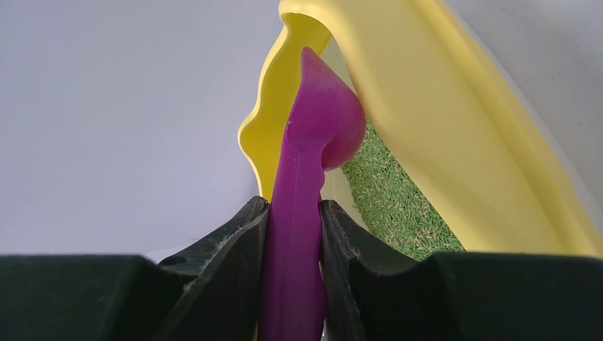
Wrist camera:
[request] how far is pixel (62,35) from pixel (245,272) in real life
Use centimetres. Roughly is fine. Say it as you would aloud.
[reply] fifty-two centimetres
[request] how far is pixel (485,99) from pixel (599,167) in real life
Use centimetres. Roughly is fine. Say it as you would aloud.
[reply] nine centimetres
[request] how far is pixel (197,47) from pixel (502,233) in real life
Use centimetres. Roughly is fine. Say it as you would aloud.
[reply] fifty-two centimetres
[request] Is the gap between the camera and pixel (197,47) smaller than 80 centimetres?
[reply] yes
[request] Compare the depth of pixel (502,233) and pixel (485,99); which is closer to the camera?
[reply] pixel (502,233)
